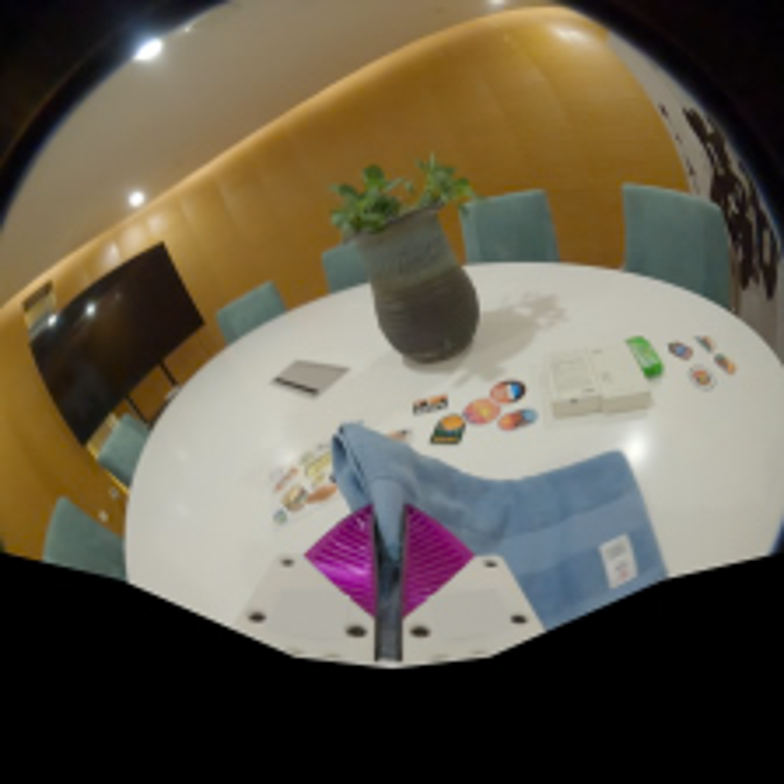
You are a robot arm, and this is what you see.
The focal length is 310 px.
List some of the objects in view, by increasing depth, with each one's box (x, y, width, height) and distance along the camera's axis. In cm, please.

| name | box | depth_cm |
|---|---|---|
| white box | [592, 343, 59, 70] | 31.6 |
| green packet | [626, 336, 39, 42] | 34.2 |
| white box | [546, 350, 56, 66] | 37.0 |
| round sticker | [497, 410, 42, 20] | 39.8 |
| green leafy plant | [332, 154, 144, 84] | 42.0 |
| round sticker | [462, 399, 38, 25] | 43.9 |
| round sticker | [490, 382, 35, 20] | 45.7 |
| dark ceramic vase | [354, 206, 126, 158] | 51.0 |
| gray notebook | [273, 360, 73, 36] | 81.8 |
| teal chair | [458, 189, 102, 73] | 115.7 |
| teal chair | [322, 245, 46, 49] | 174.7 |
| teal chair | [217, 280, 70, 63] | 187.9 |

